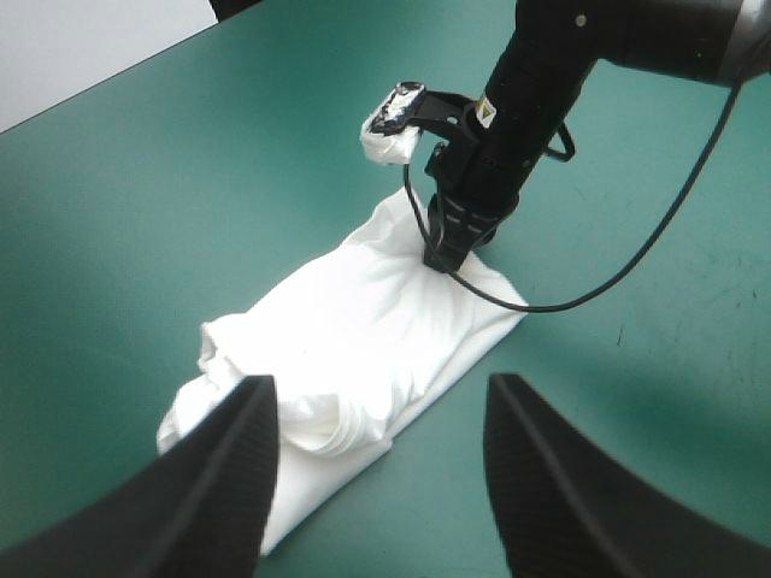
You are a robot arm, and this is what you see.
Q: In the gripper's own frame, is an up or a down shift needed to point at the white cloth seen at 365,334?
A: down
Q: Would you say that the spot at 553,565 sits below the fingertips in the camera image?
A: yes
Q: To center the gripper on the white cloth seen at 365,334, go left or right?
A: left
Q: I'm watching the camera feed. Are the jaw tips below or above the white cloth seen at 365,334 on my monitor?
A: below
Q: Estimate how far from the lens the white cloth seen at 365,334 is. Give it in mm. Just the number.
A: 479
